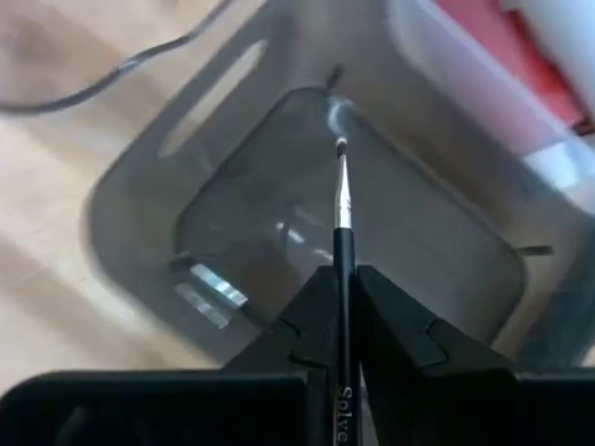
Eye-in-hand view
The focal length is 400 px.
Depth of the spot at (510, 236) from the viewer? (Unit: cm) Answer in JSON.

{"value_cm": 22.8}

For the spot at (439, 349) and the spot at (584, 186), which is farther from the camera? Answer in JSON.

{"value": "spot at (584, 186)"}

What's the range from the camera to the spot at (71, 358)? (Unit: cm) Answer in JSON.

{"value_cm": 19.5}

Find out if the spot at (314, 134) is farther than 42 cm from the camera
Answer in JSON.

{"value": false}

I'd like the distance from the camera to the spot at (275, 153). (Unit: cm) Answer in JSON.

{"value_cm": 21.6}

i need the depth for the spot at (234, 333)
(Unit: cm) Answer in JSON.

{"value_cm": 20.5}

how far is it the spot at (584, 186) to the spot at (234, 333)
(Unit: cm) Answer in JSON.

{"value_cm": 17.4}

